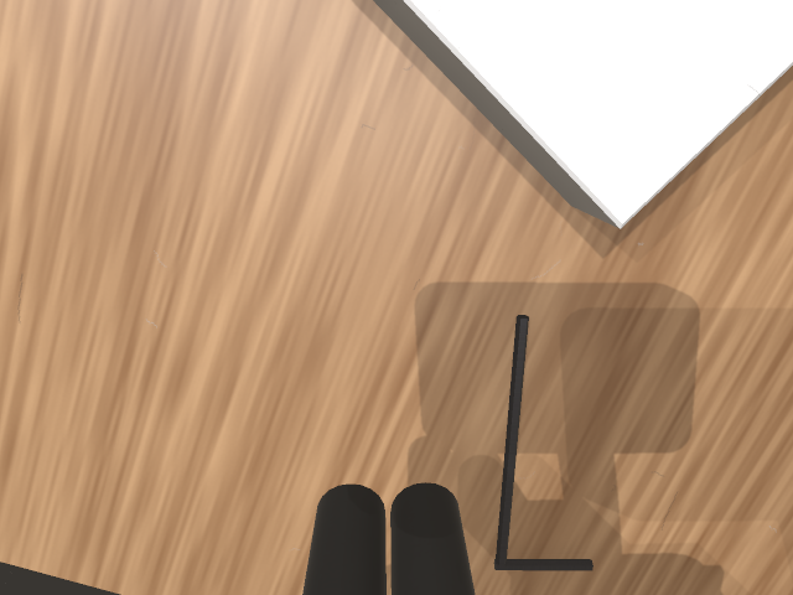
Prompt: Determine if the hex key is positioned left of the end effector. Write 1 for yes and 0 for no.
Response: 0

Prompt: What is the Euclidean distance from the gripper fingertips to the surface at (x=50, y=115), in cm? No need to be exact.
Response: 12

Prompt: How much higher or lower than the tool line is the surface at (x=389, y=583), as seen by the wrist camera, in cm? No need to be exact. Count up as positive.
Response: -7

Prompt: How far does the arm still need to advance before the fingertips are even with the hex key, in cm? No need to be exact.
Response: 6

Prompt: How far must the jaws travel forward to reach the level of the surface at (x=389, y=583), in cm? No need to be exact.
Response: 6

